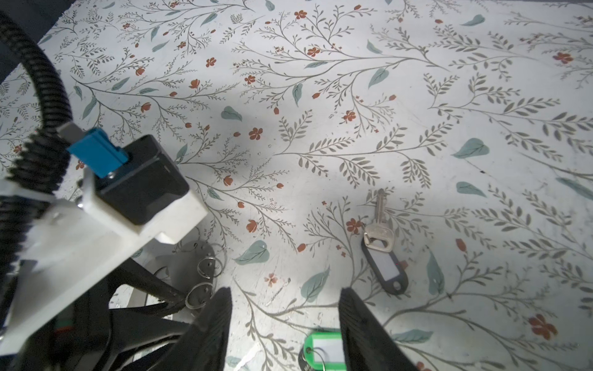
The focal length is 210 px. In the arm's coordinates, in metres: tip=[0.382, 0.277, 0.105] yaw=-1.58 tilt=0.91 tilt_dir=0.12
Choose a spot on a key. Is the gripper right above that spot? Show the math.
Key: at (378, 231)
Where the gripper would land: (301, 291)
Offset right in the image: about 0.070 m
Offset up in the image: about 0.045 m
Image right, in the arm's axes = (cos(yaw), sin(yaw)) = (cos(-1.58), sin(-1.58)) = (-0.009, -1.000)
Image up, in the arm's axes = (-sin(yaw), cos(yaw)) = (1.000, -0.009)
Move = offset right * image right + offset up * image up = 0.070 * (-0.009, -1.000) + 0.045 * (1.000, -0.009) = (0.044, -0.070) m
Target = tip + move = (0.382, 0.277) + (0.044, -0.070) = (0.426, 0.207) m
Distance to move = sqrt(0.044^2 + (-0.070)^2) = 0.083 m
Lined up (within 0.02 m)? 0.083 >= 0.02, so no
